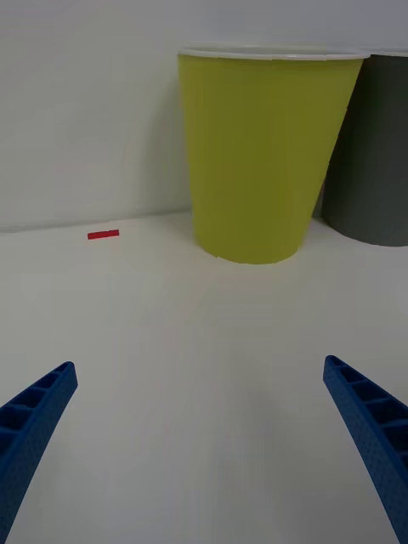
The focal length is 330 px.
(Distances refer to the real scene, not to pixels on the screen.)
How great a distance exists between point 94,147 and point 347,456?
0.45 metres

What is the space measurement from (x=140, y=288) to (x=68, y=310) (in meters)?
0.08

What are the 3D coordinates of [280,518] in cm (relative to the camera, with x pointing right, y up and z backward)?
(4.8, -15.0, -20.2)

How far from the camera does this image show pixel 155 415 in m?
0.26

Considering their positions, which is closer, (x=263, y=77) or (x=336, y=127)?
(x=263, y=77)

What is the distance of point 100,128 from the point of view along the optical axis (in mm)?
447

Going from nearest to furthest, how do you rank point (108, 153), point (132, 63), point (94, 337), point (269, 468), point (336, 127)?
point (269, 468)
point (94, 337)
point (336, 127)
point (132, 63)
point (108, 153)

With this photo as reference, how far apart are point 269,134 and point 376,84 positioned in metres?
0.16

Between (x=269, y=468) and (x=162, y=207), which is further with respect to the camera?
(x=162, y=207)

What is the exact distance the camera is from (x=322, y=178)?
0.40 meters

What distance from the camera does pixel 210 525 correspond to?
0.653 feet

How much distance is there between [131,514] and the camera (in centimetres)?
20.4

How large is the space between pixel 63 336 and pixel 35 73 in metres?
0.31

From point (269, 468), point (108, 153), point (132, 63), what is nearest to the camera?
point (269, 468)

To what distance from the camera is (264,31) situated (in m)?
0.43

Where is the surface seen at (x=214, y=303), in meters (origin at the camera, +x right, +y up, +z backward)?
(0.013, -0.033, -0.372)

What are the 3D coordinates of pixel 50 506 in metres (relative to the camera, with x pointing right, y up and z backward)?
(-0.096, -0.146, -0.208)

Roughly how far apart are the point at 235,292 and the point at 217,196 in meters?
0.11

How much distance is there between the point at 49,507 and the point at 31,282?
0.26 m

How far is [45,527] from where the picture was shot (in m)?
0.20

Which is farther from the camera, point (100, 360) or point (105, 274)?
point (105, 274)

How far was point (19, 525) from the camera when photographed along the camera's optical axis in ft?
0.66

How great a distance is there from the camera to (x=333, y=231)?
507 millimetres
